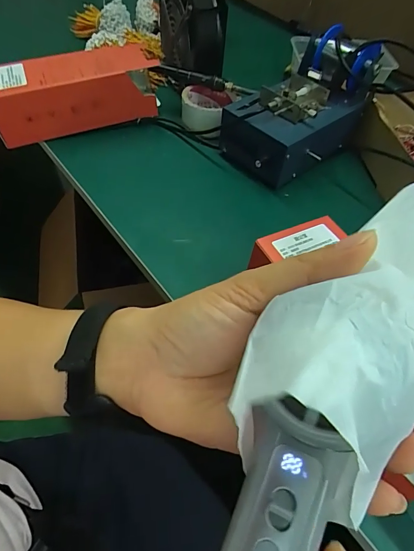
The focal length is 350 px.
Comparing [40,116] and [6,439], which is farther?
[40,116]

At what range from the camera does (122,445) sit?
429mm

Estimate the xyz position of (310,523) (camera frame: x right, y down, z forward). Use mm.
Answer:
(35, 83, 120)

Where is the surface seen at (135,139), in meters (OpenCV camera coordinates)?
(-0.110, -0.209, 0.542)

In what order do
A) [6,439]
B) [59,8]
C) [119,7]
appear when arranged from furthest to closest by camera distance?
1. [59,8]
2. [119,7]
3. [6,439]

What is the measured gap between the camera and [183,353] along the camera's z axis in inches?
6.53

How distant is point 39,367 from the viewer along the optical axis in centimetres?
21.2

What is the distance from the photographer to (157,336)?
0.559 feet

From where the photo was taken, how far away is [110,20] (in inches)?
26.81

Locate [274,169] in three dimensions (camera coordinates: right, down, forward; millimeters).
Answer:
(86, -136, 452)

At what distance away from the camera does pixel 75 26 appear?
0.71 meters

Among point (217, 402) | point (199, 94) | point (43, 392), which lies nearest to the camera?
point (217, 402)

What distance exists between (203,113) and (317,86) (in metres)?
0.16

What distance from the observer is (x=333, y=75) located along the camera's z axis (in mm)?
457

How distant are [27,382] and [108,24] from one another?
73.5cm

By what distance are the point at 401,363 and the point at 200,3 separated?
0.61m

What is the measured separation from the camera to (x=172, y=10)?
21.63 inches

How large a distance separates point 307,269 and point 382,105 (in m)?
0.44

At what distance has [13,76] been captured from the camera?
0.47 m

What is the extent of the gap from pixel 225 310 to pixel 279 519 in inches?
3.15

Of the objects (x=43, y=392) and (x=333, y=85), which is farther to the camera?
(x=333, y=85)

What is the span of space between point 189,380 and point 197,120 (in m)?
0.47

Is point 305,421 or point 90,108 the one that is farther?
point 90,108
